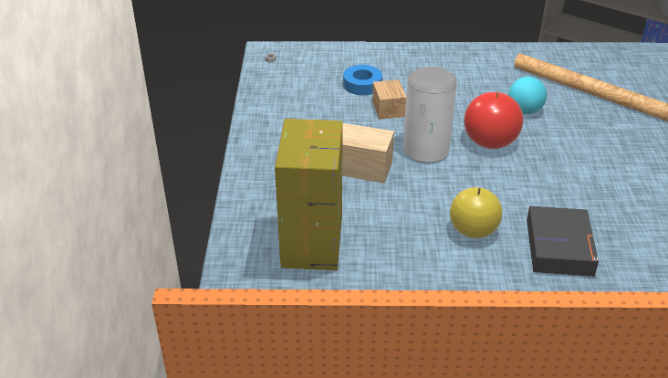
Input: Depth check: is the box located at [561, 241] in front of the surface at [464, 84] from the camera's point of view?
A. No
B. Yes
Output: B
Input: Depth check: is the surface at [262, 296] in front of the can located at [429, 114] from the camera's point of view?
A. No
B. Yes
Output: B
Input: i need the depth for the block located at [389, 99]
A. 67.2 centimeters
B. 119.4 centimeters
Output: B
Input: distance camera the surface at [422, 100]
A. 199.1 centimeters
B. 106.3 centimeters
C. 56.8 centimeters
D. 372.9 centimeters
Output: B
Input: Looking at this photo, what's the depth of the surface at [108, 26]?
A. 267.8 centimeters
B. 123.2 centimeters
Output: B
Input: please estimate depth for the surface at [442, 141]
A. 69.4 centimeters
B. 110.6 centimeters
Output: B
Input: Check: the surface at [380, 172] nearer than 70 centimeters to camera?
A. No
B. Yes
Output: A
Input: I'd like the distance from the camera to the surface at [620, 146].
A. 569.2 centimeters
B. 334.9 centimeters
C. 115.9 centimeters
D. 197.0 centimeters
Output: C
